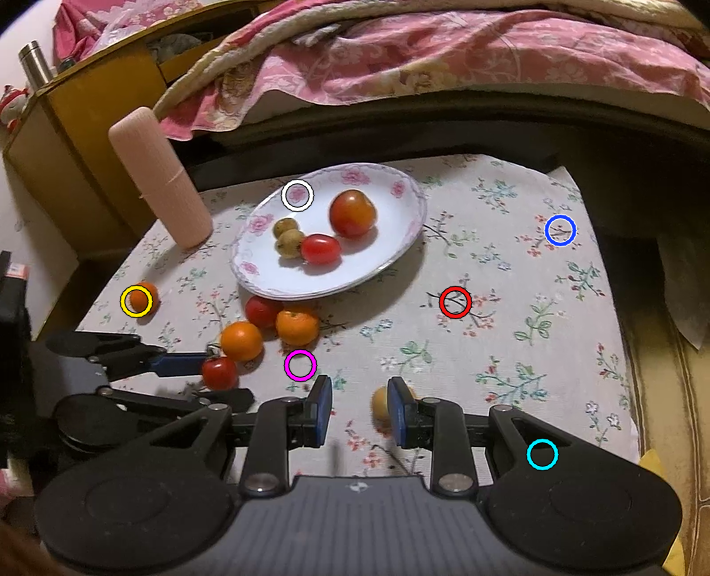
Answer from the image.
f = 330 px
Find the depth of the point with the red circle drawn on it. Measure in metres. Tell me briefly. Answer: Roughly 0.236 meters.
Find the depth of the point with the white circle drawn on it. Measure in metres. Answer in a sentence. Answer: It's about 0.342 meters away.
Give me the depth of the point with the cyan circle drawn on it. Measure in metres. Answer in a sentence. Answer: It's about 0.061 meters away.
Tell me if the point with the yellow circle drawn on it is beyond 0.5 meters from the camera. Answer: No.
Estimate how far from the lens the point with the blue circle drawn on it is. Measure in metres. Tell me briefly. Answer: Approximately 0.244 meters.
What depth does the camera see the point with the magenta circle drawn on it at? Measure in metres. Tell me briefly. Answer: Around 0.239 meters.
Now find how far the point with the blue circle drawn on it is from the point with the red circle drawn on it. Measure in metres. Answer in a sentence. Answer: That's roughly 0.123 meters.
